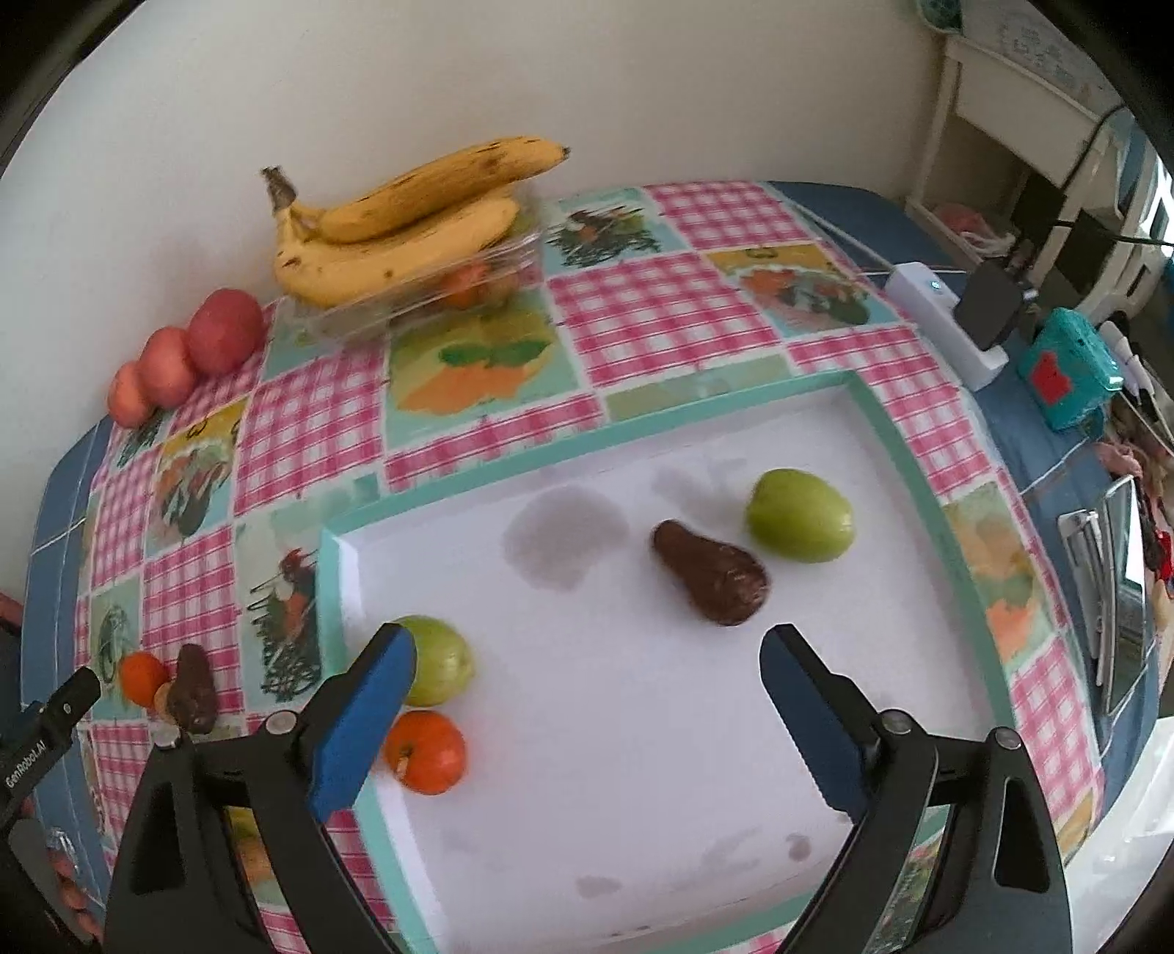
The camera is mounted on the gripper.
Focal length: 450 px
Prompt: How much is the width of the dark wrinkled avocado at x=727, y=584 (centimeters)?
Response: 2.6 centimeters

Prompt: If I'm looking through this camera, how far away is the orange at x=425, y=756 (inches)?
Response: 5.8 inches

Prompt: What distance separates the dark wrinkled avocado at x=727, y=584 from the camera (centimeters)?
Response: 16.9 centimeters

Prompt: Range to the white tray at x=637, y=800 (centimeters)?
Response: 16.0 centimeters

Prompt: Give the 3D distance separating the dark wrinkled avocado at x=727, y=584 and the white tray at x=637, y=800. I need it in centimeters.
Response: 10.0 centimeters

